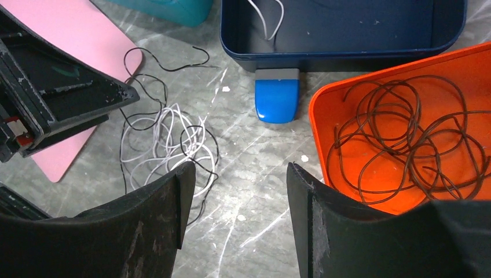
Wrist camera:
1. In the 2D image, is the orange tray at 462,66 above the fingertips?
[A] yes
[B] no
[A]
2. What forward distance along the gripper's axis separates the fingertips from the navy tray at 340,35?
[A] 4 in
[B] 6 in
[B]
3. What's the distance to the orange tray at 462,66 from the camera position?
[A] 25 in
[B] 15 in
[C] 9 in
[C]
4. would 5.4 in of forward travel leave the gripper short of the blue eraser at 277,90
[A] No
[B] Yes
[A]
